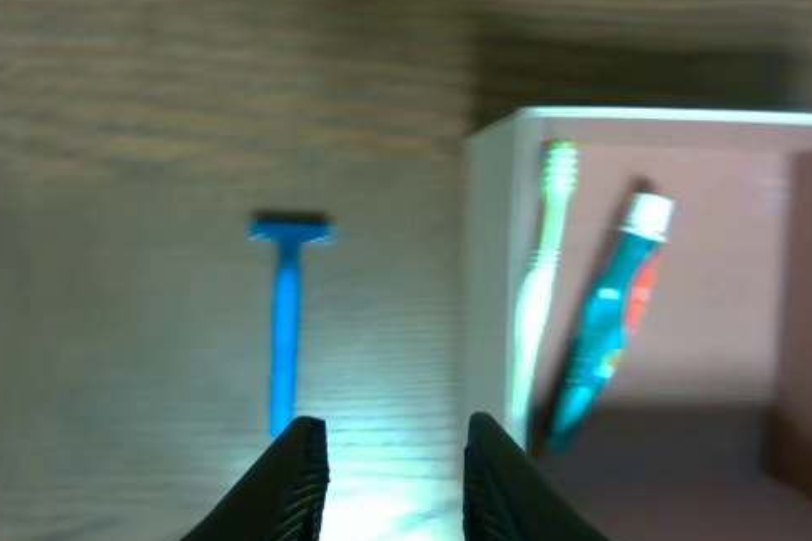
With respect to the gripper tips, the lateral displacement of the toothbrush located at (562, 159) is 3.6in right.
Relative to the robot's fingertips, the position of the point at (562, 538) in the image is lower.
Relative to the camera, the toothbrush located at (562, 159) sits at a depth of 10.7in.
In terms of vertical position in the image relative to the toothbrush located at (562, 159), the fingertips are further down.
